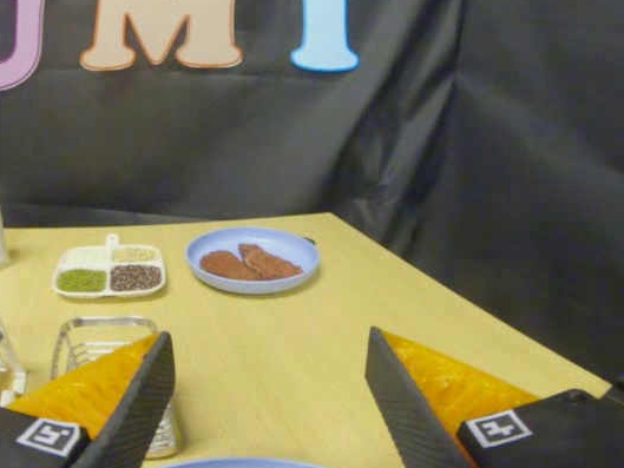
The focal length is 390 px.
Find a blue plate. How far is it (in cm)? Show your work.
Position in the image: (283, 243)
Endpoints: (188, 260), (319, 260)
Apparent size = 319 - 188 = 131 px
True size: about 20.8 cm
Distance = focal length * true size / apparent size = 390 * 20.8 / 131 = 61.9 cm
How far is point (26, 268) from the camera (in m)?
0.51
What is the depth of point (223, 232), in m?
0.68
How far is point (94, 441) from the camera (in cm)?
6.3
